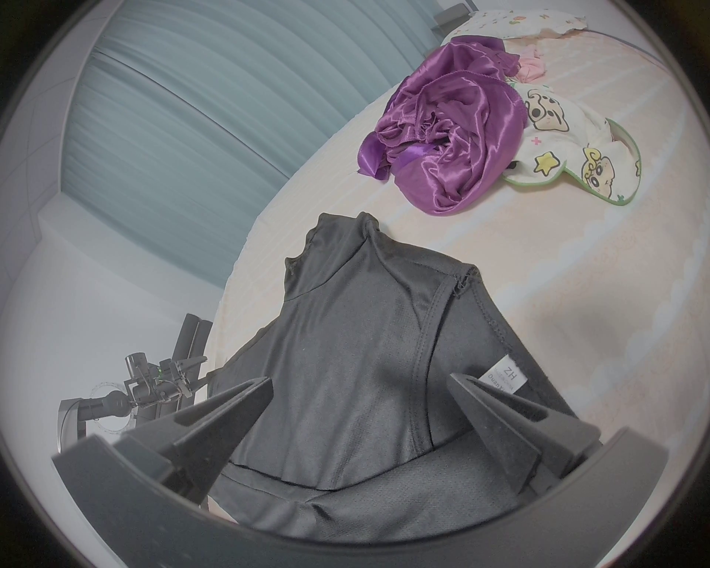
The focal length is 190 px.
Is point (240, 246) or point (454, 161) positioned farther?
point (240, 246)

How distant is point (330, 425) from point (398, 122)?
0.339 metres

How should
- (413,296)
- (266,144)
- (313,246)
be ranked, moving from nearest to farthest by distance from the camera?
(413,296), (313,246), (266,144)

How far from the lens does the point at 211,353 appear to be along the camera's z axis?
1.857 feet

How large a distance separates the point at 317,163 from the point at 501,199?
2.600 ft

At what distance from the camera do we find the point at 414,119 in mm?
179

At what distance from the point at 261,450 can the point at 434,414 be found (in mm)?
226

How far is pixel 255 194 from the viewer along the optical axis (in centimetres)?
138.8

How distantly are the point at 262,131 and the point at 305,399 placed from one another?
1572 mm

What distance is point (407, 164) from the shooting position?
0.201m

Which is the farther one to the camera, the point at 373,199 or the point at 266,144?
the point at 266,144

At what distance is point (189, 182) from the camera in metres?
1.174

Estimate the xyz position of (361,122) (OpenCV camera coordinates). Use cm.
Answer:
(2.9, -65.8, 63.8)

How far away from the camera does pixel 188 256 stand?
1.719 metres

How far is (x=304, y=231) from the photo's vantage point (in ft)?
1.338

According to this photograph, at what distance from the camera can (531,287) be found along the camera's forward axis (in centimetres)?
10.0

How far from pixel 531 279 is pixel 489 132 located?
0.121 metres

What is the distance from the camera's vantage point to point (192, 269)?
1876 mm

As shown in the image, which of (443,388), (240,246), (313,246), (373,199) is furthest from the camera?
(240,246)

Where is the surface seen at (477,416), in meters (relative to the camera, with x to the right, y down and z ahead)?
(0.050, 0.054, 0.061)

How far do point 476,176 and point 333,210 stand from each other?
0.268 metres

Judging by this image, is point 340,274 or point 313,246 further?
point 313,246

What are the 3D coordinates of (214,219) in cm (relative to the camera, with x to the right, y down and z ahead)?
(-130.4, -60.7, 148.6)
